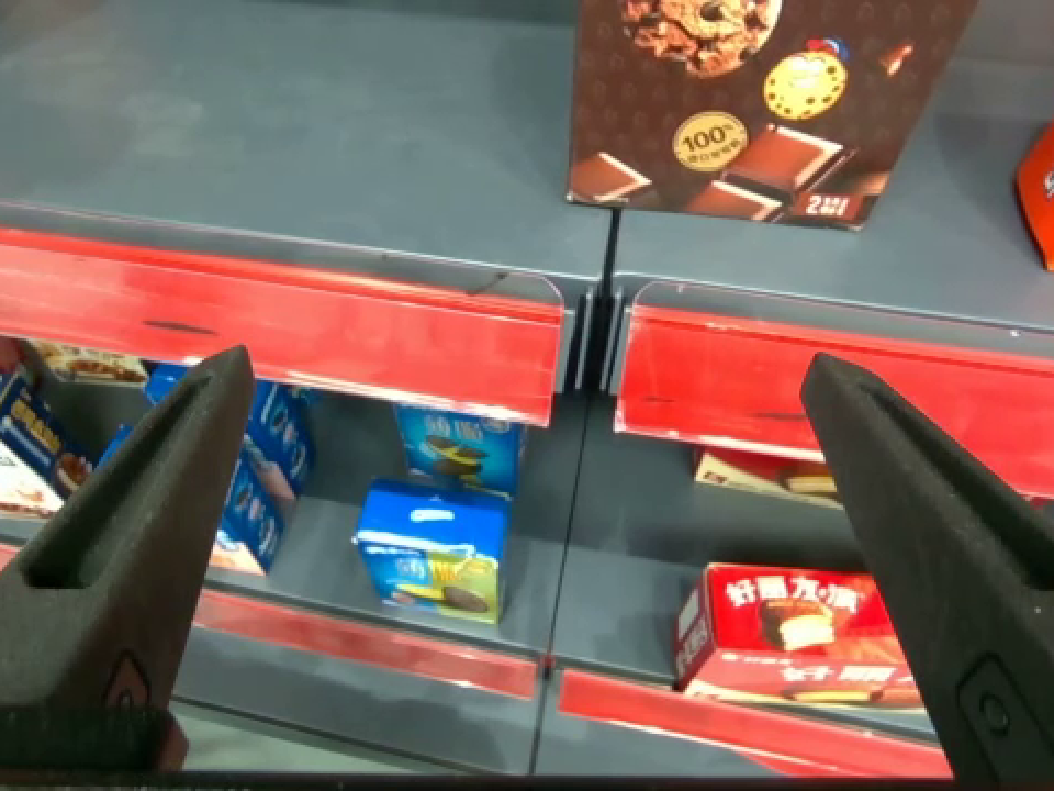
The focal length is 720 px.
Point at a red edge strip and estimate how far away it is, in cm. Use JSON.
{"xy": [804, 748], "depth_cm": 52.6}
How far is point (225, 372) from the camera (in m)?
0.11
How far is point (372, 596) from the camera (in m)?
0.57
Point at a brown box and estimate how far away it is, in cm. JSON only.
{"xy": [752, 99], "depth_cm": 18.8}
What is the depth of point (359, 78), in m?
0.28
